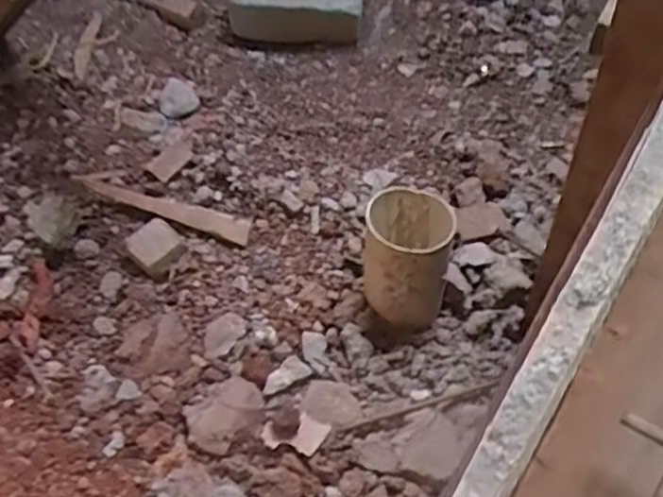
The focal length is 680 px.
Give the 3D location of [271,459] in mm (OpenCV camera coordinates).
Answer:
(-57, 202, 654)

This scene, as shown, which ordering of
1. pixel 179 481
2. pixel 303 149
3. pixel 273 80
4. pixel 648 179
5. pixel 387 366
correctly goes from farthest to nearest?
pixel 273 80, pixel 303 149, pixel 387 366, pixel 179 481, pixel 648 179

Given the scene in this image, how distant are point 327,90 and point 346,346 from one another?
42.3cm

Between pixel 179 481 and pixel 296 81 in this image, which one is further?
pixel 296 81

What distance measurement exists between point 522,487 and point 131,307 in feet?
1.581

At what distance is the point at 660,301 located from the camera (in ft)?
1.348

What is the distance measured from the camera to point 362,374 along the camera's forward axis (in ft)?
2.329

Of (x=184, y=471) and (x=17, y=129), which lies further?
(x=17, y=129)

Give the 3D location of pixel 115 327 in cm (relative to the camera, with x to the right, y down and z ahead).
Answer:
(-23.5, 8.6, 74.3)

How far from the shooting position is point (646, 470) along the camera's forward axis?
405mm

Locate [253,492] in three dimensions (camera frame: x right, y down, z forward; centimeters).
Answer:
(-7.2, 22.5, 63.0)

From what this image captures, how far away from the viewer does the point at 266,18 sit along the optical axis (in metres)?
1.013

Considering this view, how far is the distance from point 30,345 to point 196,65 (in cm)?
47.5

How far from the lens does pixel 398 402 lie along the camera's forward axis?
69.7 centimetres

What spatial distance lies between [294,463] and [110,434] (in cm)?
18.0

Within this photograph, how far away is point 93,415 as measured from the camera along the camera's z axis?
0.673 metres

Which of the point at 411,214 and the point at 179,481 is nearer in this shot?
the point at 179,481

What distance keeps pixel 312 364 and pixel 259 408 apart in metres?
0.073

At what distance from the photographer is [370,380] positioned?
27.66 inches

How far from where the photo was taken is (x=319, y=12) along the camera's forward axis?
3.303 ft

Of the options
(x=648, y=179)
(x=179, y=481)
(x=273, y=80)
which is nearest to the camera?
(x=648, y=179)

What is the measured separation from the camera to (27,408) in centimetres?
66.7

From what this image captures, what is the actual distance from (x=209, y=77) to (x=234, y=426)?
0.526m
